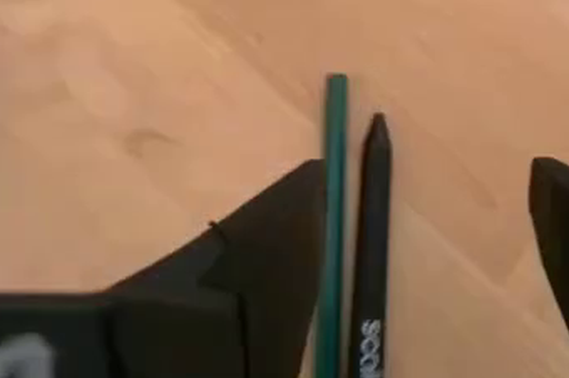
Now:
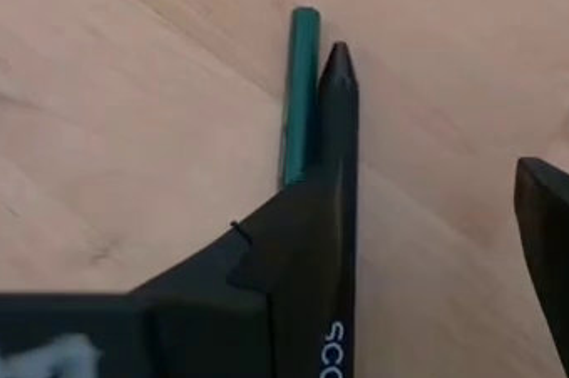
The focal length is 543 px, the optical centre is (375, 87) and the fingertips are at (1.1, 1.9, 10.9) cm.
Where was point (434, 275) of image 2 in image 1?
[458, 300]
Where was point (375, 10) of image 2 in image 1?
[424, 89]
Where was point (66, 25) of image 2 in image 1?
[197, 80]
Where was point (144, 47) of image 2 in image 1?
[253, 103]
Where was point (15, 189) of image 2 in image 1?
[158, 201]
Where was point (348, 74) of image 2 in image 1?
[385, 136]
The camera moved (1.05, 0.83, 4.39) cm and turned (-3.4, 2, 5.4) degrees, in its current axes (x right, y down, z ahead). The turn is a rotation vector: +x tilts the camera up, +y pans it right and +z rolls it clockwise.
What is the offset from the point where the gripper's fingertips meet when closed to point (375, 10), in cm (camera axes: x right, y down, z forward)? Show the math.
In image 1: (424, 89)
Lens distortion: small
Without the rotation = (424, 89) rotated by (3.4, -2, -5.4) degrees = (403, 53)
Parallax in y = 53 - 10 = 43 px
Pixels from centre = 53 - 87 = -34 px
Depth = (focal length * move down - pixels from centre * move ahead) / parallax = (543 * 0.83 - (-34) * 4.39) / 43 = (450.69 - (-149.26)) / 43 = 599.95 / 43 = 14.0 cm
Right of the camera = (x - centre x) * depth / focal length = (375 - 375) * 14.0 / 543 = 0.0 cm
Down from the camera = (y - centre y) * depth / focal length = (10 - 87) * 14.0 / 543 = -2.0 cm
Offset = (right, down, depth) - fingertips = (0.0, -2.0, 14.0) - (1.1, 1.9, 10.9) = (-1.1, -3.9, 3.1) cm
Between the fingers? no
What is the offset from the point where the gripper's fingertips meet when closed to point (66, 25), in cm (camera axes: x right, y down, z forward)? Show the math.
In image 1: (197, 80)
Lens distortion: small
Without the rotation = (197, 80) rotated by (3.4, -2, -5.4) degrees = (174, 65)
Parallax in x = 174 - 66 = 108 px
Pixels from centre = 174 - 375 = -201 px
Depth = (focal length * move right - pixels from centre * move ahead) / parallax = (543 * 1.05 - (-201) * 4.39) / 108 = (570.15 - (-882.39)) / 108 = 1452.54 / 108 = 13.4 cm
Right of the camera = (x - centre x) * depth / focal length = (66 - 375) * 13.4 / 543 = -7.6 cm
Down from the camera = (y - centre y) * depth / focal length = (25 - 87) * 13.4 / 543 = -1.5 cm
Offset = (right, down, depth) - fingertips = (-7.6, -1.5, 13.4) - (1.1, 1.9, 10.9) = (-8.7, -3.4, 2.5) cm
Between the fingers? no
